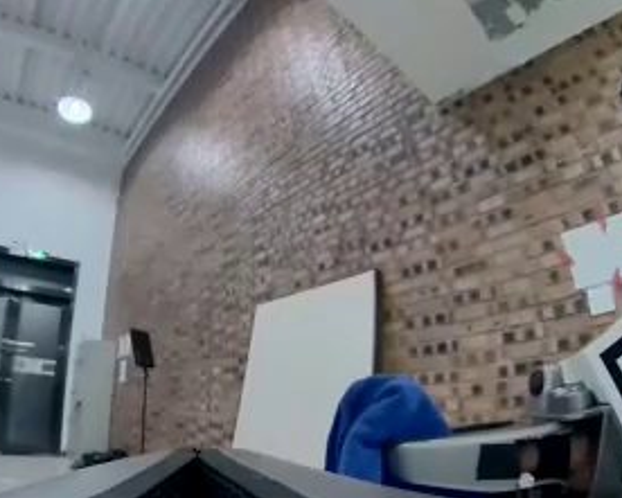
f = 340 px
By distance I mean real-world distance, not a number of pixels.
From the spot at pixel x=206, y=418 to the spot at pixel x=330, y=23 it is 10.5 ft.
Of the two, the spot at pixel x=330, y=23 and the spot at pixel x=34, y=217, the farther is the spot at pixel x=34, y=217.
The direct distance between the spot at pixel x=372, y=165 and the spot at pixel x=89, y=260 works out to 16.5 ft.
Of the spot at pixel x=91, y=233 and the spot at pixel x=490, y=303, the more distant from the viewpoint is the spot at pixel x=91, y=233.
